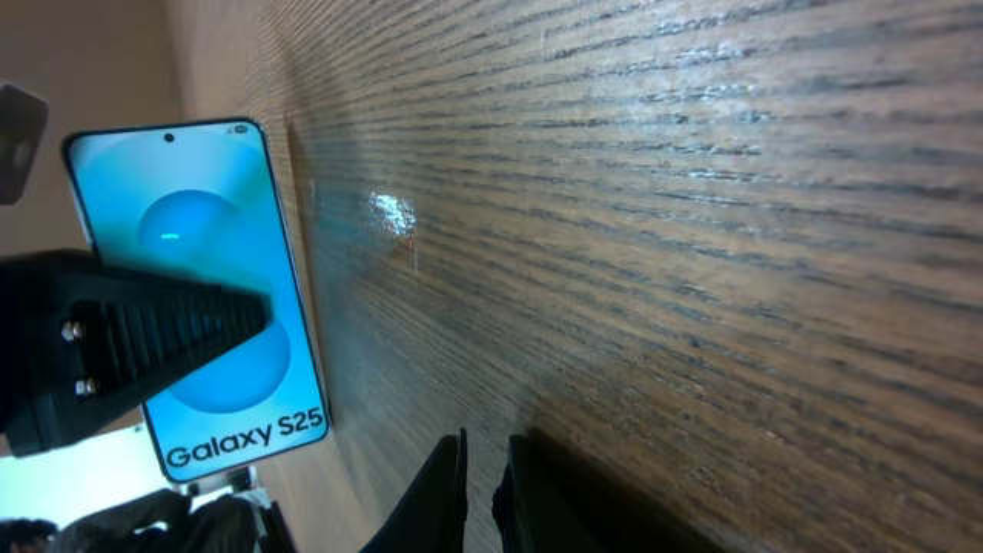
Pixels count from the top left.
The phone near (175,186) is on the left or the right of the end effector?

left

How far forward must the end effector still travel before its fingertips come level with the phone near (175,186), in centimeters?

10.6

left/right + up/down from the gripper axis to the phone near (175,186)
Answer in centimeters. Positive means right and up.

[-11.5, 2.5]

